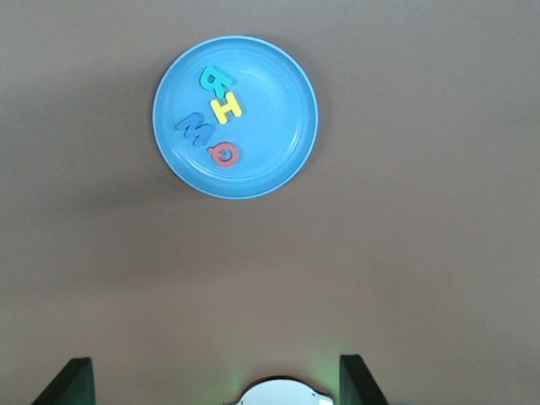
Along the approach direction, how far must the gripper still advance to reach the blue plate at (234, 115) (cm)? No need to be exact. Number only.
37
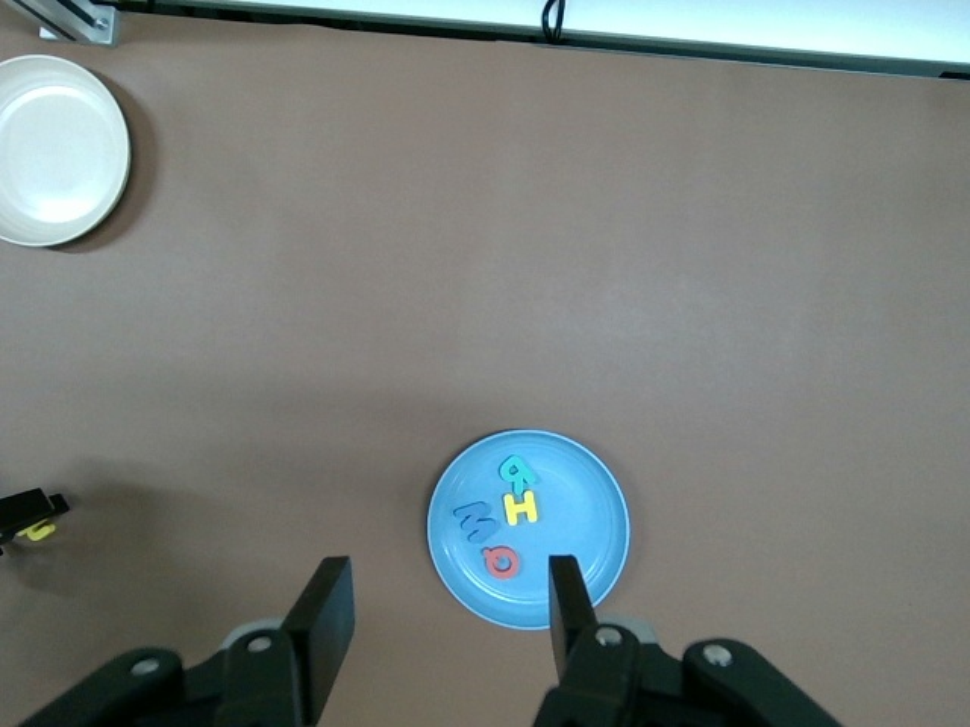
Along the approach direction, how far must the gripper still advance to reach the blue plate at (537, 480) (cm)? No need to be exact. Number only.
42
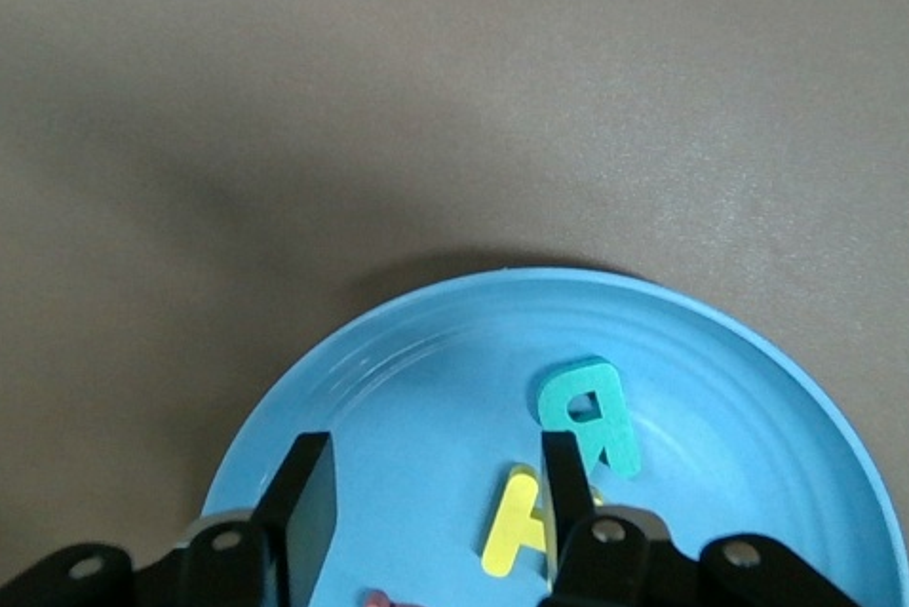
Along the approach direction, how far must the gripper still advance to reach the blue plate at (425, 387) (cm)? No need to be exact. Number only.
5
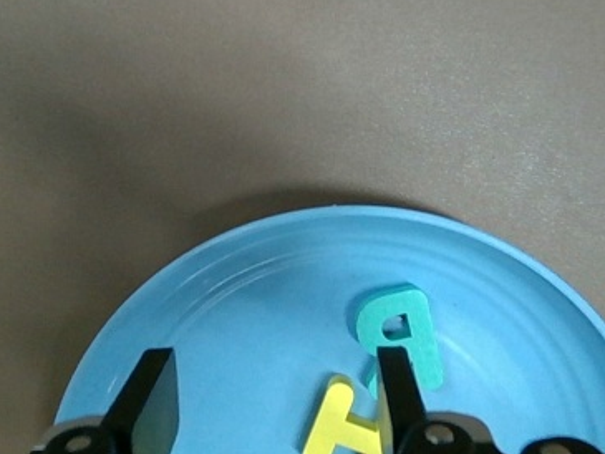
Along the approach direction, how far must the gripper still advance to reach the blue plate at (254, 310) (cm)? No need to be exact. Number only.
5
